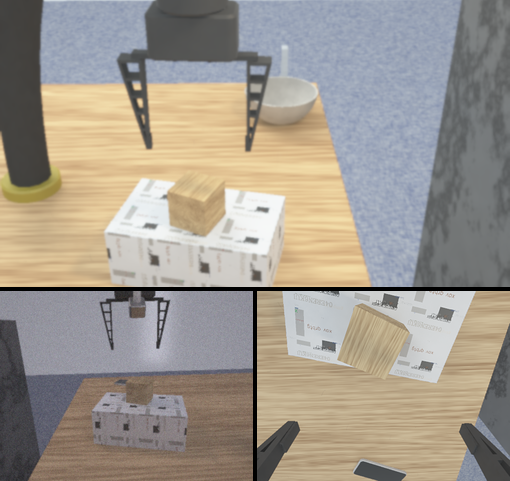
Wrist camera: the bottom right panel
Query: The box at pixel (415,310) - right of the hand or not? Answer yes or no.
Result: Yes
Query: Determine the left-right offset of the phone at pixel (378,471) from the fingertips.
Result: Left: 0.5 in
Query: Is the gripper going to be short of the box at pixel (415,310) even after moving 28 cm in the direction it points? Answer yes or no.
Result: No
